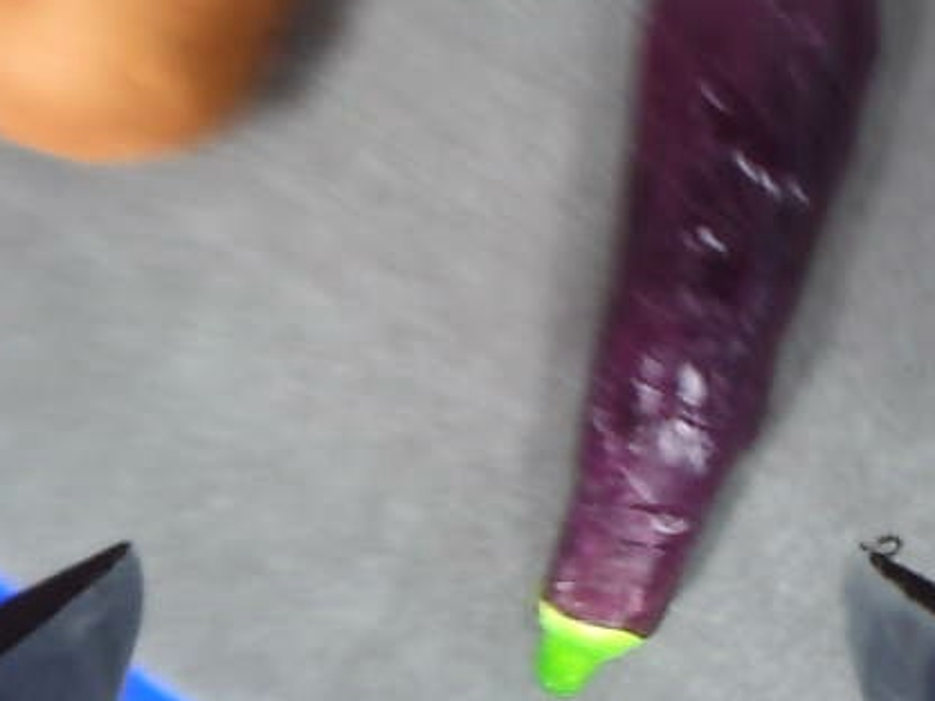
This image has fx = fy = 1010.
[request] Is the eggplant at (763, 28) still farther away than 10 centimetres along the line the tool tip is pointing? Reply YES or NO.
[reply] NO
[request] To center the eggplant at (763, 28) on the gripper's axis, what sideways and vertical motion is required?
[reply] Right 4.5 centimetres / up 6.5 centimetres
